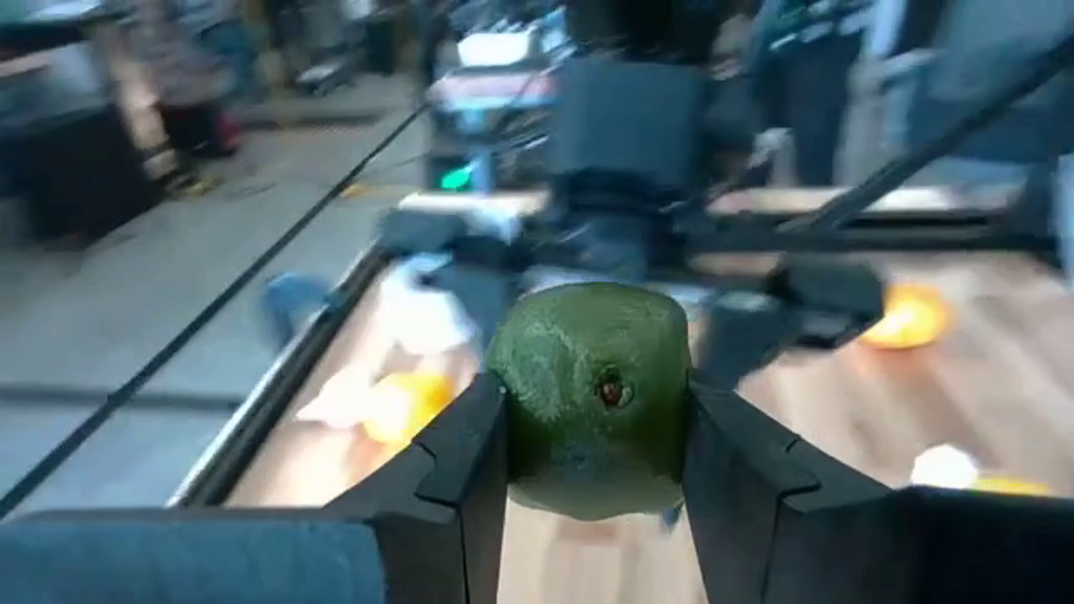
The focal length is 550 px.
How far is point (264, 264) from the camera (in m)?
2.57
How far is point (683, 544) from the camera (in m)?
0.34
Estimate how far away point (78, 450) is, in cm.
162.8
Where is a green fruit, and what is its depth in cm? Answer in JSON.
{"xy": [588, 351], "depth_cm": 9.6}
